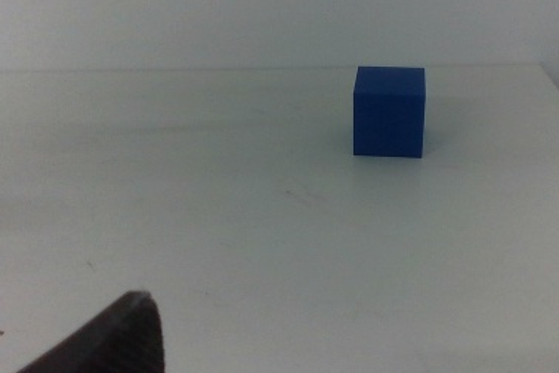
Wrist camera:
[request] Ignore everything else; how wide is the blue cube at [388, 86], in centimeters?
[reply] 4.9
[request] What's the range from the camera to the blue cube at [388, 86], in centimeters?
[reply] 47.3
